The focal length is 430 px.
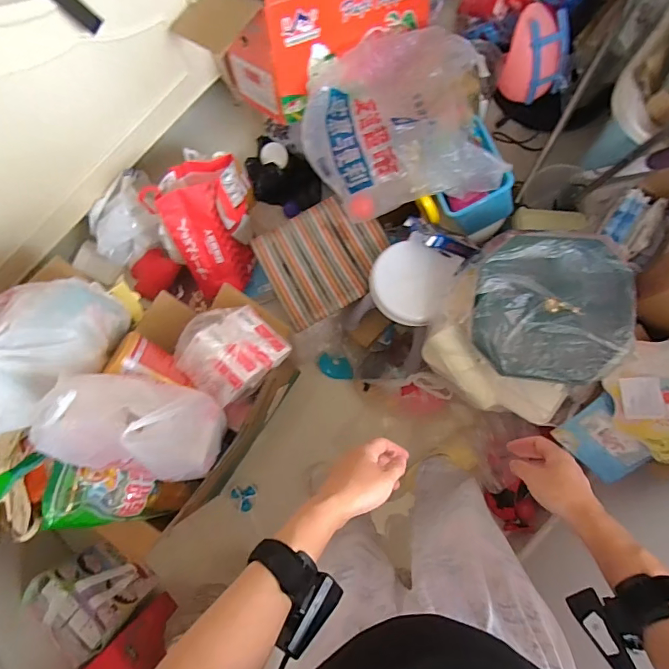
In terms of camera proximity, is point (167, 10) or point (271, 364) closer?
point (271, 364)

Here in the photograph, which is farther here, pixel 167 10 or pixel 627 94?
pixel 167 10

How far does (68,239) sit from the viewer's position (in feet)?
4.167

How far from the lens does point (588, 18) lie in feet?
3.567

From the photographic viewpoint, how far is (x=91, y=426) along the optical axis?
2.231ft

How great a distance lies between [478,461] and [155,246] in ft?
3.591

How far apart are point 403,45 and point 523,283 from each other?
0.656 meters

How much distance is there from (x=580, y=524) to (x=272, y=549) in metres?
0.311

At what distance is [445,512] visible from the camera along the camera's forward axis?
28.67 inches

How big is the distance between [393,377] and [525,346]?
1.363ft

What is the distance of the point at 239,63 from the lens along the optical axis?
42.92 inches

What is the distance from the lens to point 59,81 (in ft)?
3.251

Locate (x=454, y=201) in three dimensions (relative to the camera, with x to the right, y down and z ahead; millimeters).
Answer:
(280, -311, 1007)

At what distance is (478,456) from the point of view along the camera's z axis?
3.587ft

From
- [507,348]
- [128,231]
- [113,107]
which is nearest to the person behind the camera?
[507,348]

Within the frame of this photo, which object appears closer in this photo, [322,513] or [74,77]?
[322,513]

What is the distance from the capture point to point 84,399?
70.3cm

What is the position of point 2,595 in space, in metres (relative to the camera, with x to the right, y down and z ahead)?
(-0.707, 0.556, 0.920)

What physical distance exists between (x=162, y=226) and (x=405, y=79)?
677 millimetres

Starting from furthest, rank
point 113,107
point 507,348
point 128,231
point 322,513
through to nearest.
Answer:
point 128,231
point 113,107
point 507,348
point 322,513

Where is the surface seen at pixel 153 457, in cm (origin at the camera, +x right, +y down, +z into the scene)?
(-25.4, 17.2, 60.5)

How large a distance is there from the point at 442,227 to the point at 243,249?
519 millimetres

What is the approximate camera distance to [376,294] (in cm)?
94.8
